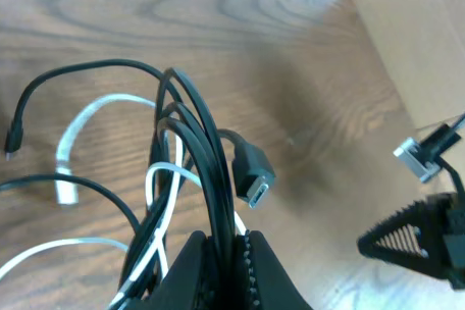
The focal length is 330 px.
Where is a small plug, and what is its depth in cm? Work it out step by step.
Pixel: (15, 132)
Edges: (10, 158), (17, 122)
Apparent size = √((17 - 10)² + (158 - 122)²) = 37 px
Real size ≈ 2.7 cm
Depth = focal length × real size / apparent size = 330 × 2.7 / 37 = 24.1 cm
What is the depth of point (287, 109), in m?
0.495
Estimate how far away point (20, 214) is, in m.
0.231
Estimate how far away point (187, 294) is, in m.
0.062
